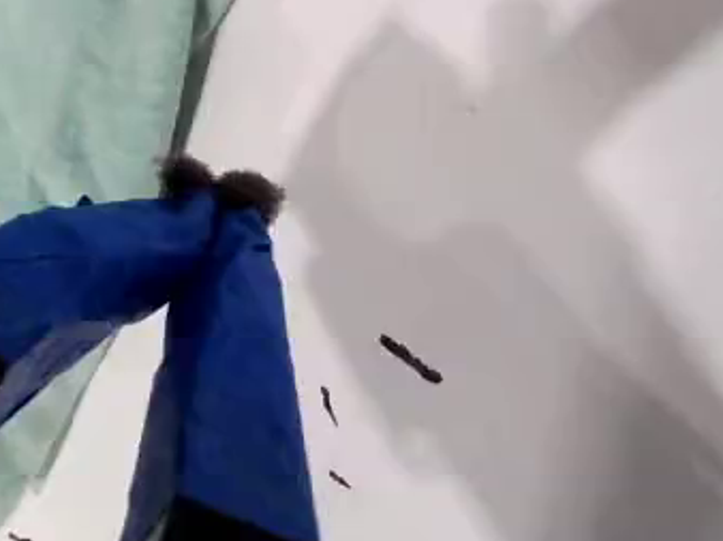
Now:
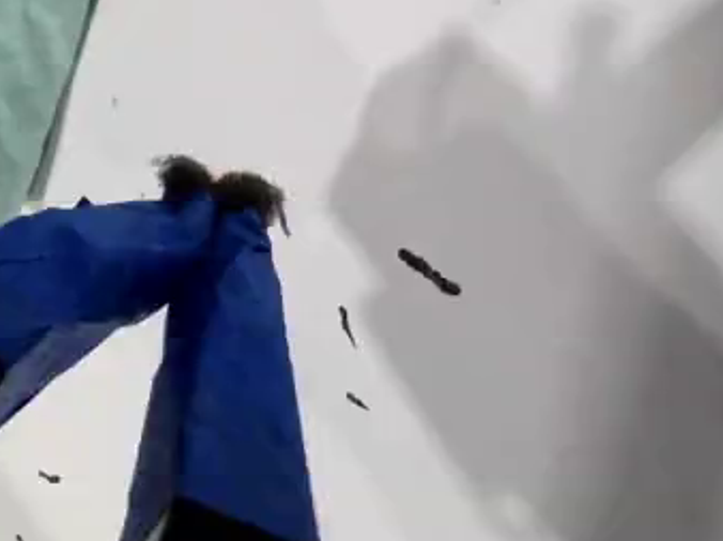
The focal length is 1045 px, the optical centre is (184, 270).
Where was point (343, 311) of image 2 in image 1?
[325, 390]
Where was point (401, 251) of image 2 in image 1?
[381, 336]
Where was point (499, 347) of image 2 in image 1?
[483, 430]
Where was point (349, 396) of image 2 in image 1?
[332, 474]
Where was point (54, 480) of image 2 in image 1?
out of view
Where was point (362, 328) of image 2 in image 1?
[344, 407]
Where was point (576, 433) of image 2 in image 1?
[559, 515]
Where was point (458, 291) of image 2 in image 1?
[440, 379]
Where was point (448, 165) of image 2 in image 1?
[429, 254]
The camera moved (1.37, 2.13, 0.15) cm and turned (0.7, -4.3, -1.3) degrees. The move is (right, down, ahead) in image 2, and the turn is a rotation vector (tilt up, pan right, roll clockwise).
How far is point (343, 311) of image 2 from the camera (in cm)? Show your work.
Same point in image 1: (325, 390)
Lens distortion: small
Corrected for the turn = (325, 390) rotated by (-0.7, 4.3, 1.3) degrees = (403, 409)
Parallax in y = 409 - 311 = 98 px
Pixels from centre = 409 - 270 = 139 px
Depth = (focal length × move down - pixels from centre × move ahead) / parallax = (1045 × 2.13 - 139 × 0.15) / 98 = (2225.85 - 20.85) / 98 = 2205 / 98 = 22.5 cm
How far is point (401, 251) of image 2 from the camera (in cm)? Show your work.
Same point in image 1: (381, 336)
Lens distortion: small
Corrected for the turn = (381, 336) rotated by (-0.7, 4.3, 1.3) degrees = (462, 356)
Parallax in y = 356 - 251 = 105 px
Pixels from centre = 356 - 270 = 86 px
Depth = (focal length × move down - pixels from centre × move ahead) / parallax = (1045 × 2.13 - 86 × 0.15) / 105 = (2225.85 - 12.9) / 105 = 2212.95 / 105 = 21.1 cm
